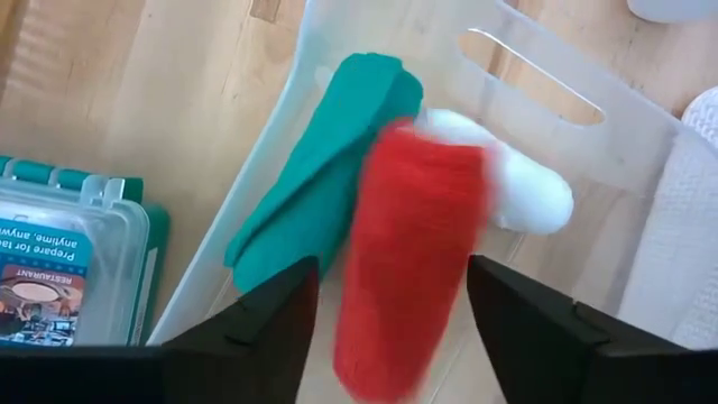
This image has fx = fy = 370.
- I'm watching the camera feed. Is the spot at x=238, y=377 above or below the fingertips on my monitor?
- Below
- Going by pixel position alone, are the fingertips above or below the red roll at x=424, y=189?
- Below
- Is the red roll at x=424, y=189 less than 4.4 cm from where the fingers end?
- Yes
